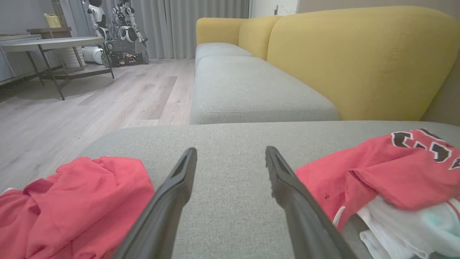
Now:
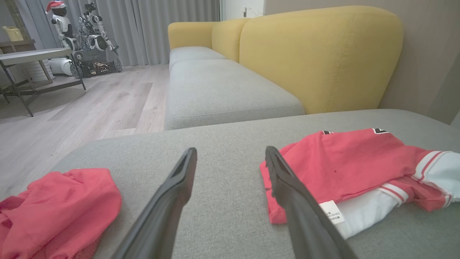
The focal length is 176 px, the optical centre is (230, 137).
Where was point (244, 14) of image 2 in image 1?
[275, 12]
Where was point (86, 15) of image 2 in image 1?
[119, 6]
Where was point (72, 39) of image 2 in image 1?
[104, 29]
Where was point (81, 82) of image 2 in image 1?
[110, 71]
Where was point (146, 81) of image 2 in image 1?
[171, 74]
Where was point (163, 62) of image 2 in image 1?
[188, 57]
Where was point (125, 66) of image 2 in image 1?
[152, 59]
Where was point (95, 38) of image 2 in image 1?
[126, 29]
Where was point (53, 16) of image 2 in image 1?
[89, 6]
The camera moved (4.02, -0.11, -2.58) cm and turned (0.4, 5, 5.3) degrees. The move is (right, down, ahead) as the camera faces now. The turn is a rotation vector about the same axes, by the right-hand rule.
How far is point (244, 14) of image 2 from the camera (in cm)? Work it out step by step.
Match in image 1: (275, 12)
Lens distortion: small
With the camera's turn undone = (275, 12) rotated by (-0.4, -5, -5.3) degrees = (247, 13)
Parallax in x = 247 - 244 = 3 px, too small to triangulate
Depth by eye ≈ 207.9 cm
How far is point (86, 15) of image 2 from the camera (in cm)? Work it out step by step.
Match in image 1: (119, 6)
Lens distortion: too large to triangulate
Depth by eye ≈ 244.1 cm
